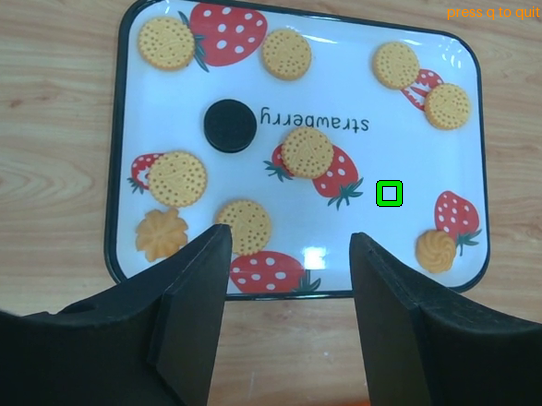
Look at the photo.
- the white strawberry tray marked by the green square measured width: 14 inches
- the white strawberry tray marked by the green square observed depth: 15 inches
